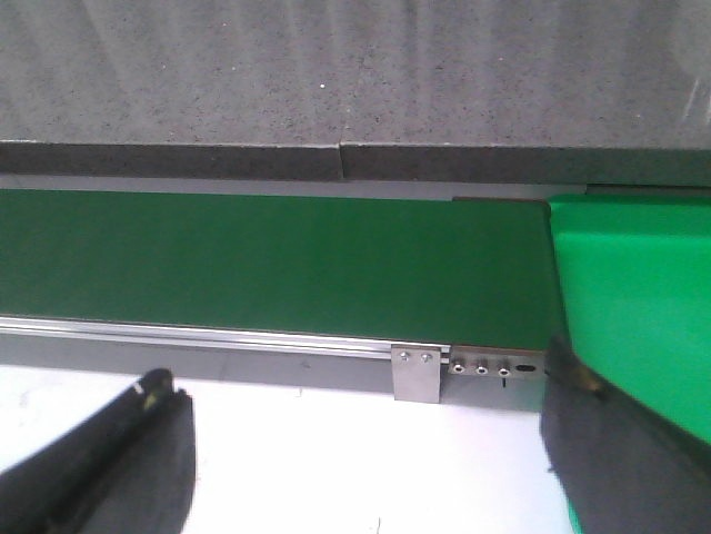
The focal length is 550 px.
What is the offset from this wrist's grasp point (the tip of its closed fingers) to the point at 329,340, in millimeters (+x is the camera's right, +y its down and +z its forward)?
(-18, 27, 258)

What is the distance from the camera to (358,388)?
42.3 centimetres

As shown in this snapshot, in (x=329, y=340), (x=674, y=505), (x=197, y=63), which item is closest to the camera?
(x=674, y=505)

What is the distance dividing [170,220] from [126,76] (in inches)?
10.07

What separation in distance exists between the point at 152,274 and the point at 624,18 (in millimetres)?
588

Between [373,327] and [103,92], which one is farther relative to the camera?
[103,92]

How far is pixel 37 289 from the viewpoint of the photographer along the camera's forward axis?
1.394 feet

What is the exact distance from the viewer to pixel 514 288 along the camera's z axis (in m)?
0.390

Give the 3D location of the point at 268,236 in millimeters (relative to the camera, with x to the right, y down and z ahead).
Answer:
(-69, -15, 449)

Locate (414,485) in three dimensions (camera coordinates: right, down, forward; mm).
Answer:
(42, 154, 366)

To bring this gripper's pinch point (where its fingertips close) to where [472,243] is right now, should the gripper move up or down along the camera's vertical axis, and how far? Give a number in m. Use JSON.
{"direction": "up", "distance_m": 0.041}

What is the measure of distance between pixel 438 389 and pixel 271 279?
0.147 metres

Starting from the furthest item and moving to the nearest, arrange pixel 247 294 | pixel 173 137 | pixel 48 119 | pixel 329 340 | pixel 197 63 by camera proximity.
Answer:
pixel 197 63 → pixel 48 119 → pixel 173 137 → pixel 247 294 → pixel 329 340

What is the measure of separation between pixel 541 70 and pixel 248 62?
0.322 metres

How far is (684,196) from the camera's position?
19.32 inches

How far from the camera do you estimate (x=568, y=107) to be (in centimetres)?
50.6

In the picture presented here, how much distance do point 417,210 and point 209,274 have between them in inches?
6.90

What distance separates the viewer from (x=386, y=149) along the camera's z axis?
49.0 centimetres

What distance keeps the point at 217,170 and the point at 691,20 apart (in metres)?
0.551

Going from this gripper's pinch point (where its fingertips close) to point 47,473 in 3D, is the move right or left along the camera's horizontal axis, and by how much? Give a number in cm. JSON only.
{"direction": "left", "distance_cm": 4.5}

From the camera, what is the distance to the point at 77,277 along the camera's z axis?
1.414 feet

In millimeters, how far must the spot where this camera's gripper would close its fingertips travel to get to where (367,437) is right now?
294

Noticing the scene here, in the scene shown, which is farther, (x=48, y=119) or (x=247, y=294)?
(x=48, y=119)

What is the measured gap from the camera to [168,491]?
0.343ft

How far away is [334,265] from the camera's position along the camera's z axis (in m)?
0.421

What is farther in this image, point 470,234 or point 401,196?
point 401,196

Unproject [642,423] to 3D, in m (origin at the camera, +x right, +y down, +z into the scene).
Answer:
(0.045, 0.026, 0.085)
